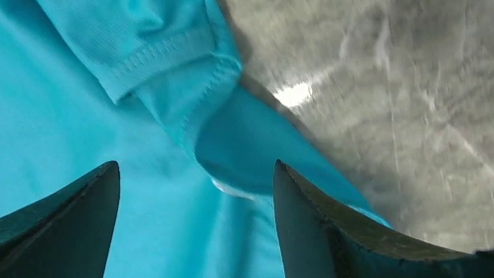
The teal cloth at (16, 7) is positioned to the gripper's left.
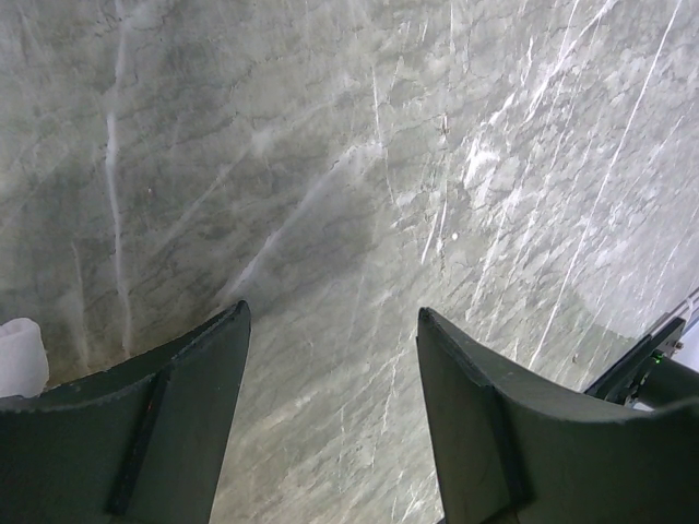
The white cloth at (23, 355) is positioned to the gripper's left.
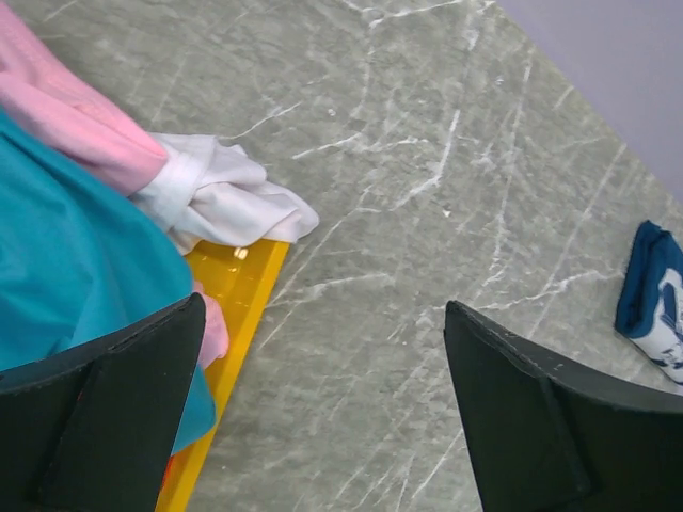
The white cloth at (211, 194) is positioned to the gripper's left.
